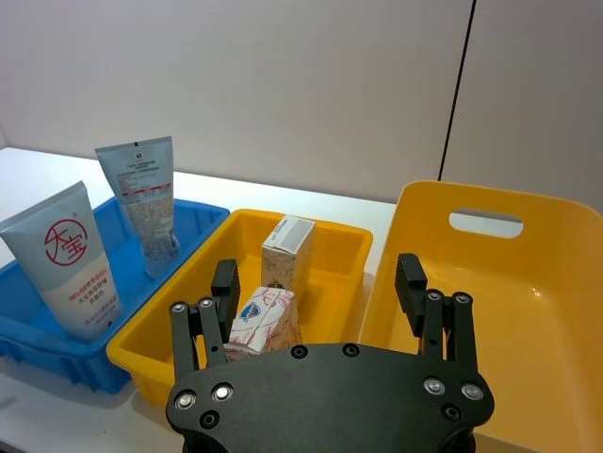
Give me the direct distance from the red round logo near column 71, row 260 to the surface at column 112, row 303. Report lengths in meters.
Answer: About 0.073 m, straight-line.
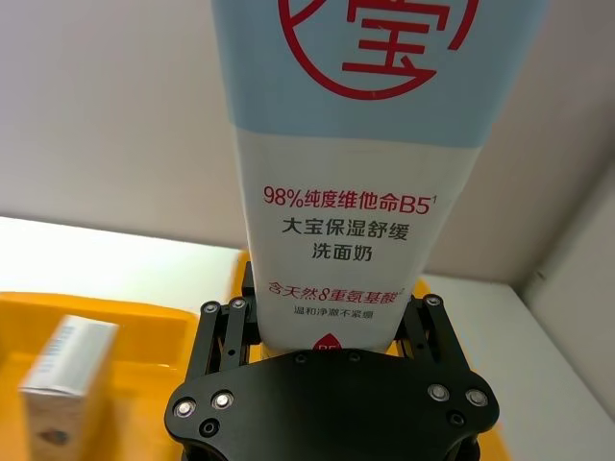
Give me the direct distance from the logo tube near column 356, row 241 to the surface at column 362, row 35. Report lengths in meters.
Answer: About 0.048 m, straight-line.
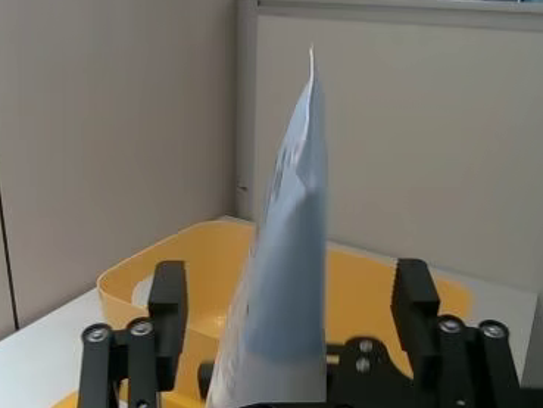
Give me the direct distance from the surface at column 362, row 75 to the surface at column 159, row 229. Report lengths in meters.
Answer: About 0.343 m, straight-line.
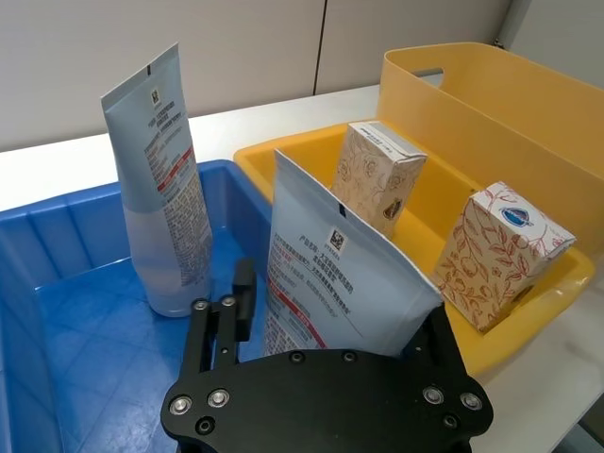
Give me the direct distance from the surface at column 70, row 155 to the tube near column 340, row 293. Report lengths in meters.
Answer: About 0.356 m, straight-line.
